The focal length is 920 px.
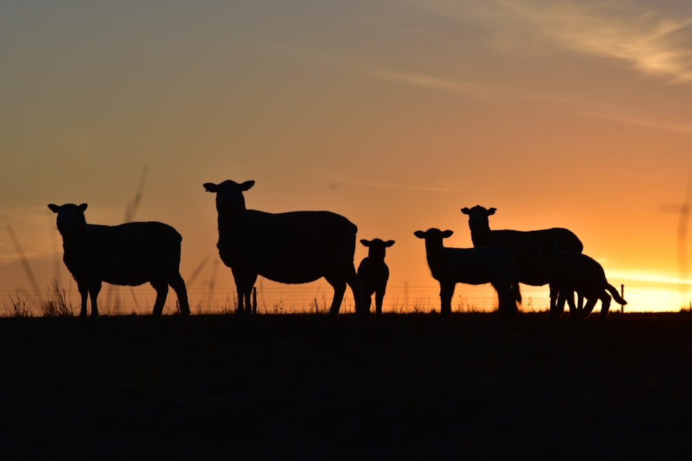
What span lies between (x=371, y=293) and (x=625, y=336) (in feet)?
19.8

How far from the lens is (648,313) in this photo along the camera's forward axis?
20.1 metres

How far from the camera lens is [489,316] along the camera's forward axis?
16703mm

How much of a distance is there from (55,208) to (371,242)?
241 inches

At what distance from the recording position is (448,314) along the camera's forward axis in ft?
54.8

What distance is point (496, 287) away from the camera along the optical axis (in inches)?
661

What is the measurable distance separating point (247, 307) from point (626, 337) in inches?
250

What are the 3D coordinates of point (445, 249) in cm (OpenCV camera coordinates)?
(186, 35, 1716)

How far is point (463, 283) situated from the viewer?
17125 mm

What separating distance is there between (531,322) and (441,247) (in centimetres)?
298

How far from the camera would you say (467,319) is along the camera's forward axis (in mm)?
15305

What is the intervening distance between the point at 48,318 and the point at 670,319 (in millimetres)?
10770

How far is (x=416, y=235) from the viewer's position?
58.1ft

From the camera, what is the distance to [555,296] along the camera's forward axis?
1705 centimetres

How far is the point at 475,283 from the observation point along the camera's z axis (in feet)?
56.0

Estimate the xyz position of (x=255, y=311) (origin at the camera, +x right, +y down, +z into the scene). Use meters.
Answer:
(-1.77, 1.58, 17.86)

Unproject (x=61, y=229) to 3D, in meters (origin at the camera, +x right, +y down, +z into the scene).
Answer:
(-5.22, -0.03, 16.83)
